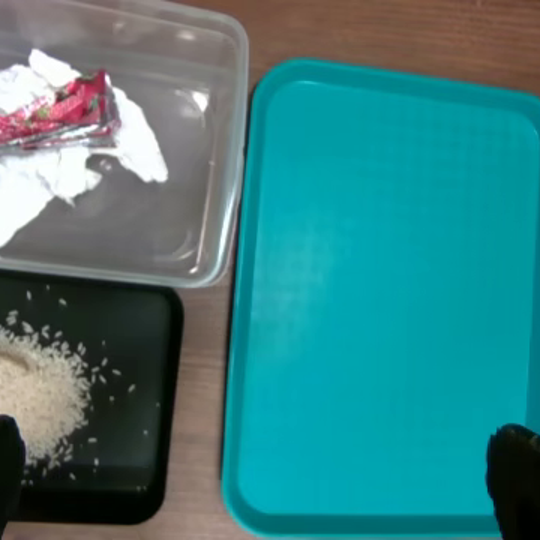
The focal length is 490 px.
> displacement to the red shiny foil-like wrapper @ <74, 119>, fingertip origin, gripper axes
left 5.5 in, up 0.6 in and forward 12.0 in
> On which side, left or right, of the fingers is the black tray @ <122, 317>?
left
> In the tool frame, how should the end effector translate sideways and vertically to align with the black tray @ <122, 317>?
left 4.5 in and down 5.6 in
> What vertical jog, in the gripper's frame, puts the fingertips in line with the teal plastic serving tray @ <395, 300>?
down 5.8 in
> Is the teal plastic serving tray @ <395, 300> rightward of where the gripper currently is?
yes
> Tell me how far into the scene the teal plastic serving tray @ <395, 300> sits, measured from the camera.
approx. 17.6 in
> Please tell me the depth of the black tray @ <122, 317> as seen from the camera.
approx. 16.0 in
